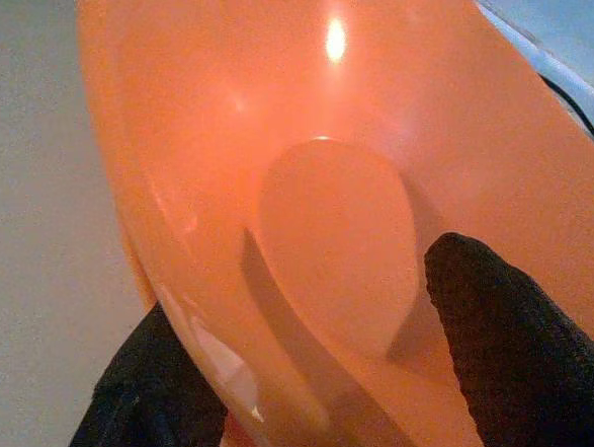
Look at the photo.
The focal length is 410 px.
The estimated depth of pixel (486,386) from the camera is 74 mm.
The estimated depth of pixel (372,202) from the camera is 175 mm.
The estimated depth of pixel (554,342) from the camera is 63 mm.
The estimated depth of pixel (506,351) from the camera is 69 mm.
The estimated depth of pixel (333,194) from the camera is 167 mm.
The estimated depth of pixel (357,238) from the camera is 160 mm.
